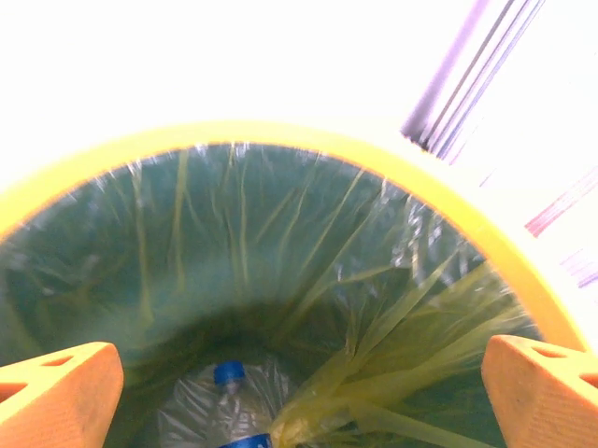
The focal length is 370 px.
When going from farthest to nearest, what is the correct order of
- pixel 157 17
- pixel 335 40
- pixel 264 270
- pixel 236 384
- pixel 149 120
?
1. pixel 335 40
2. pixel 236 384
3. pixel 157 17
4. pixel 264 270
5. pixel 149 120

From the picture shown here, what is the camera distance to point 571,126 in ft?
1.806

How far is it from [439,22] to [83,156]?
0.613 metres

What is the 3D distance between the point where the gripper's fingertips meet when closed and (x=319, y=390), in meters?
0.284

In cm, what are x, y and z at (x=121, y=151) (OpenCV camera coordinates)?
(-8.3, -3.4, 17.4)

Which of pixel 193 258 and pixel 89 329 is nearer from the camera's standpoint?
pixel 89 329

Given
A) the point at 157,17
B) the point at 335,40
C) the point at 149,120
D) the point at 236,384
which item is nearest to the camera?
the point at 149,120

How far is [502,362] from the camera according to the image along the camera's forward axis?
84 millimetres

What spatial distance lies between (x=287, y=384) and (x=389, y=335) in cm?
18.3

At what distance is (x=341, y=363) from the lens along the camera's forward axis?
31.3 cm

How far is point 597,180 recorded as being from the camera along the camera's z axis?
1.805 ft

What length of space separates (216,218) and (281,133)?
7.1 centimetres

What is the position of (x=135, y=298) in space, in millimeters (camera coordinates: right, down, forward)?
(-103, 49, 232)

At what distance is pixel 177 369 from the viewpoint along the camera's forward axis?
34.1 cm

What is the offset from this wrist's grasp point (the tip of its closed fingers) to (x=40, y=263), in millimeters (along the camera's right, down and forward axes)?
(-115, -15, 68)

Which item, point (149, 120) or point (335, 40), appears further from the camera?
point (335, 40)

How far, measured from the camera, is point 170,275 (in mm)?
247

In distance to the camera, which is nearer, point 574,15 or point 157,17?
point 157,17

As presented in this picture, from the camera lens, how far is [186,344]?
0.322 meters

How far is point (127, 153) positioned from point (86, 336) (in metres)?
0.108

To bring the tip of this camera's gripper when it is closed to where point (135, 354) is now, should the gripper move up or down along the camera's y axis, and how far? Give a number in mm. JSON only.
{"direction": "down", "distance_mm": 64}

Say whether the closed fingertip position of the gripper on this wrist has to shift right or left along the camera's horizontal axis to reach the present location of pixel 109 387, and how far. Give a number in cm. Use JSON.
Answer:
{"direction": "left", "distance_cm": 4.7}

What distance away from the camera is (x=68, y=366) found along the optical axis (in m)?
0.077

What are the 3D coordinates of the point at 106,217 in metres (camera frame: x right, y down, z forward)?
(-0.096, -0.002, 0.184)

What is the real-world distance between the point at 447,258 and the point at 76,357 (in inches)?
7.19

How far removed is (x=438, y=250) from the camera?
0.207 meters

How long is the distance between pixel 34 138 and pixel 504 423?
1.380ft
